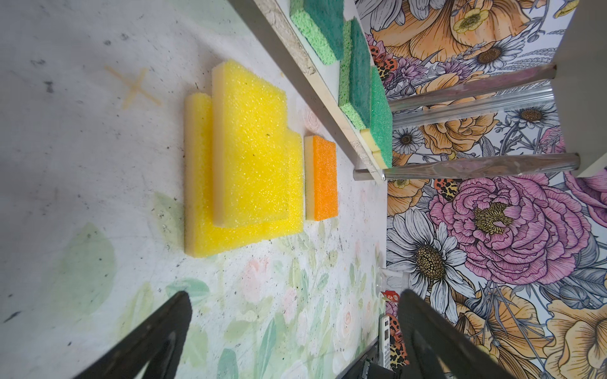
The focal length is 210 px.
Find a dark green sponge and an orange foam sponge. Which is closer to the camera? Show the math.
Dark green sponge: pixel (355, 74), depth ~ 26.2 cm
Orange foam sponge: pixel (321, 150), depth ~ 31.5 cm
Compare the depths: 26.2 < 31.5
Closer to the camera: dark green sponge
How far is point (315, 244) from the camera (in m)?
0.331
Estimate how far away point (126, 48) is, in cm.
13.9
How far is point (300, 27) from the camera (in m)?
0.187
